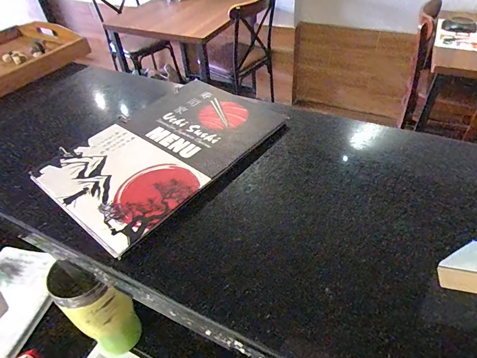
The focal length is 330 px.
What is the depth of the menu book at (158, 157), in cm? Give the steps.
Edges: (89, 234), (254, 100)
Actual span ≈ 28.6 cm
Span in pixels = √((254 - 89)² + (234 - 100)²) = 213 px
Depth = focal length · actual span / span in pixels = 330 · 28.6 / 213 = 44.3 cm
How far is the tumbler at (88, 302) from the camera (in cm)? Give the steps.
Edges: (50, 266), (137, 342)
Actual span ≈ 17.3 cm
Span in pixels = √((137 - 50)² + (342 - 266)²) = 116 px
Depth = focal length · actual span / span in pixels = 330 · 17.3 / 116 = 49.2 cm
